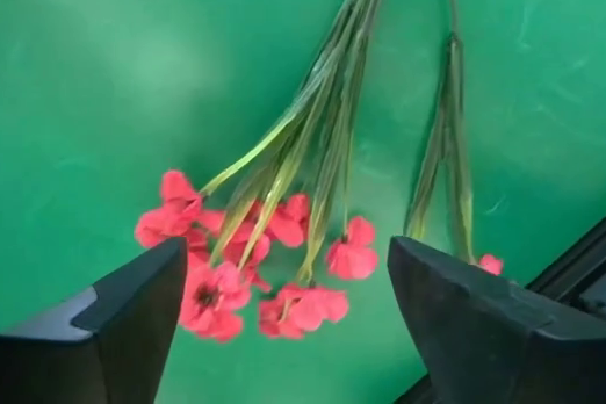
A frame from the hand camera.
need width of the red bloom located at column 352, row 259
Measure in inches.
1.2 inches.

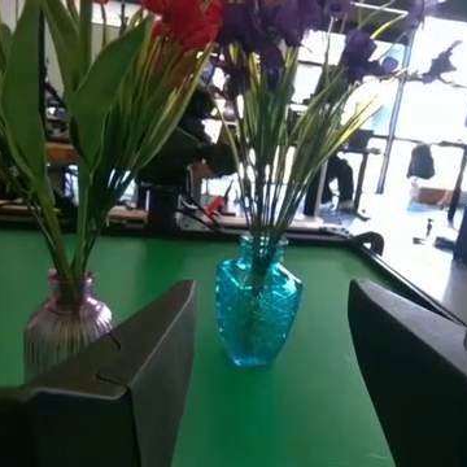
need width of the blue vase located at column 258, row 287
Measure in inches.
3.1 inches.

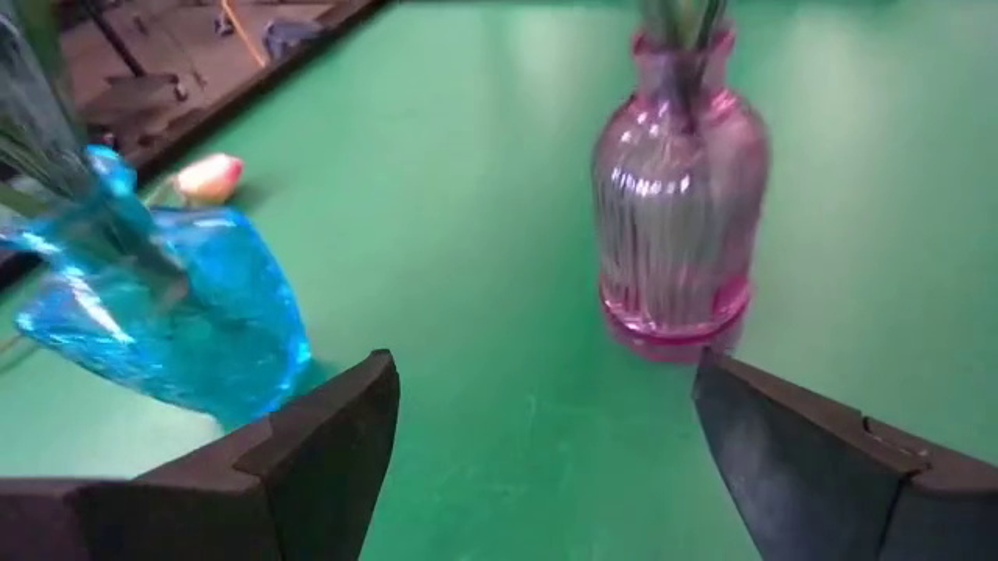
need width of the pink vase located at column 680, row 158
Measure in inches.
2.1 inches.

